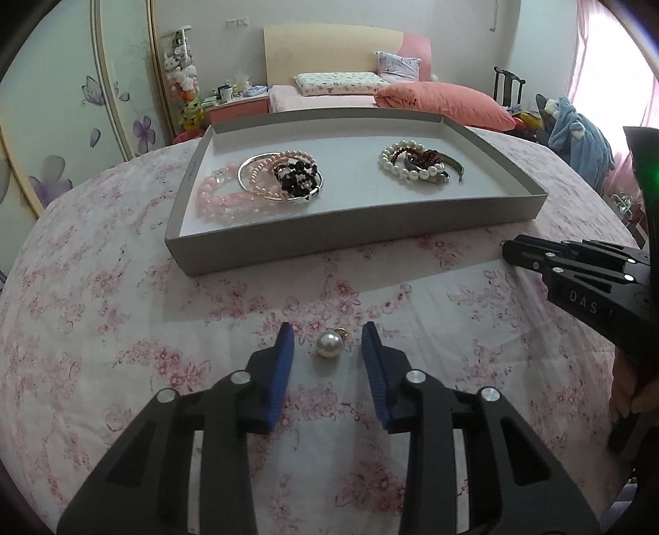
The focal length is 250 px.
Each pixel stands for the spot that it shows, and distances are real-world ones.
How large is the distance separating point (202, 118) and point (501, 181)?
6.593 ft

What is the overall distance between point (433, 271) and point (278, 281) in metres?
0.10

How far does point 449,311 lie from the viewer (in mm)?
136

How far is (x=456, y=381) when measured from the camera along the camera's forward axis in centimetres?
11.0

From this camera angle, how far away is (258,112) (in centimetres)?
153.1

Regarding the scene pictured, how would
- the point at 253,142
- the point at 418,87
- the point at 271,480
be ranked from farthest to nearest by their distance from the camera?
1. the point at 418,87
2. the point at 253,142
3. the point at 271,480

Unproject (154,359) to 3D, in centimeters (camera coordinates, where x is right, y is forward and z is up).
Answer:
(-9.9, 11.2, -5.2)

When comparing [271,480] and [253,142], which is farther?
[253,142]

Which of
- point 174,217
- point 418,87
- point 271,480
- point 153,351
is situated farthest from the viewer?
point 418,87

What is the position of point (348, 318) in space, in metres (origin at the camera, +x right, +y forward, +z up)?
(0.010, 0.134, -0.027)

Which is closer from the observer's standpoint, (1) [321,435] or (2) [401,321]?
(1) [321,435]

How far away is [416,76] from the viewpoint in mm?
1632

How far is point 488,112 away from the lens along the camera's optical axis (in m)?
0.94

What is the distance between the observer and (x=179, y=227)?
0.14 m

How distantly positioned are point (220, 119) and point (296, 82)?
2.038 ft

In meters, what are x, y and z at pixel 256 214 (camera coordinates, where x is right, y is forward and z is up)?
(-0.055, 0.183, 0.041)

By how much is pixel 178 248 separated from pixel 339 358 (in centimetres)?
10.7

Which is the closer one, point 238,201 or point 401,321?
point 401,321

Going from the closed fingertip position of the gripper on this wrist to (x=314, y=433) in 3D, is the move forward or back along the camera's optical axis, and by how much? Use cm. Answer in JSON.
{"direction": "back", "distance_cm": 3.4}

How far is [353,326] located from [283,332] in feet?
0.13

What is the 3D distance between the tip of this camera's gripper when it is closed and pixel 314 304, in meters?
0.02

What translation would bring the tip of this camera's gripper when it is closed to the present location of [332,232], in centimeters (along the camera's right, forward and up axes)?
(0.2, 1.7, 5.6)

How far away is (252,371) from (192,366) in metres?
0.06

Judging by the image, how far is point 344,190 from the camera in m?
0.20

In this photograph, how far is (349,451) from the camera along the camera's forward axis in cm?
9.1

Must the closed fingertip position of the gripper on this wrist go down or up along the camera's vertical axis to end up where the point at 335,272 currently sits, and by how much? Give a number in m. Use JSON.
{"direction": "up", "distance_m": 0.032}

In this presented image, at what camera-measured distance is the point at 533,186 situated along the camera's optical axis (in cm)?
18.9
